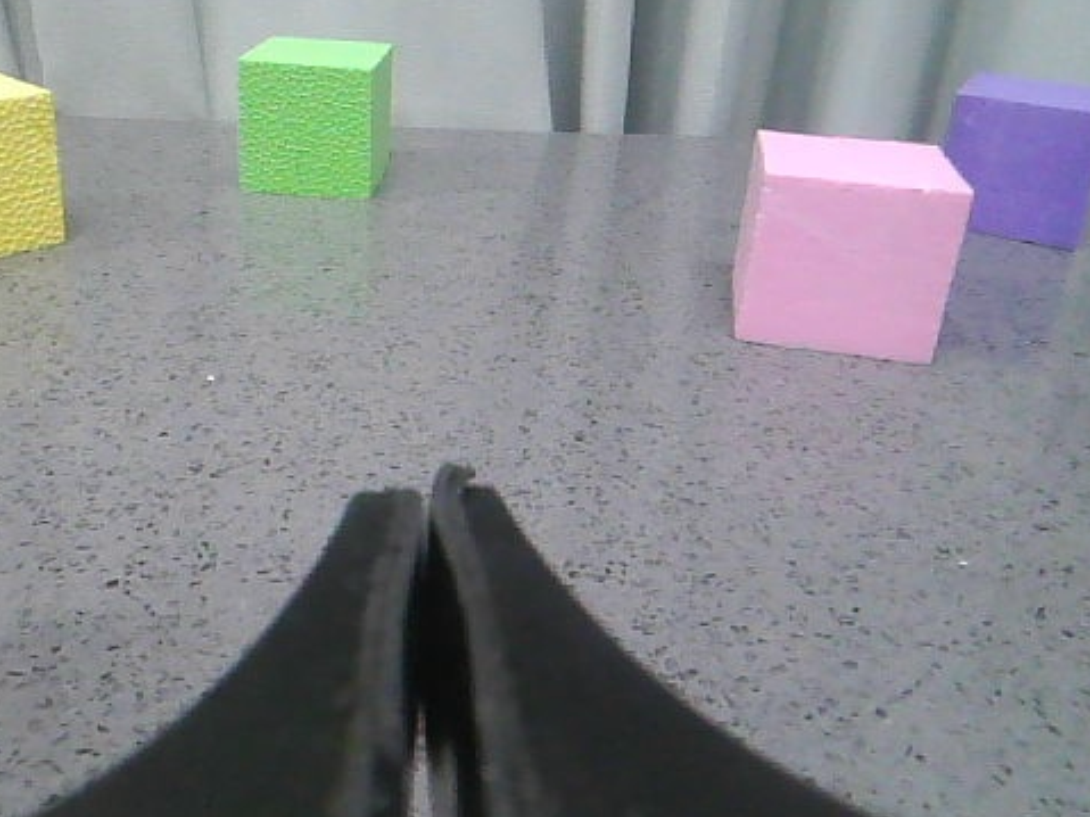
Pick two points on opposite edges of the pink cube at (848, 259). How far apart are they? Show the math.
Actual size ~ 7.6 cm
Opposite edges: (837, 352), (864, 140)
Apparent size = sqrt((864 - 837)**2 + (352 - 140)**2) = 214 px
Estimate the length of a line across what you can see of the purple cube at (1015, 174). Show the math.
Actual size ~ 6.9 cm
Opposite edges: (1001, 234), (1039, 82)
Apparent size = sqrt((1039 - 1001)**2 + (234 - 82)**2) = 157 px
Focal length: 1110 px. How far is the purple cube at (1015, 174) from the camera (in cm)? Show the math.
Distance = focal length * actual size / apparent size = 1110 * 6.9 / 157 = 48.8 cm
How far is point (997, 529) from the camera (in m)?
0.282
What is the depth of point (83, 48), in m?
0.610
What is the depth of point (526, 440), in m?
0.312
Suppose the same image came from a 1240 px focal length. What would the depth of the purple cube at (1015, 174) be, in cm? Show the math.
Distance = focal length * actual size / apparent size = 1240 * 6.9 / 157 = 54.5 cm
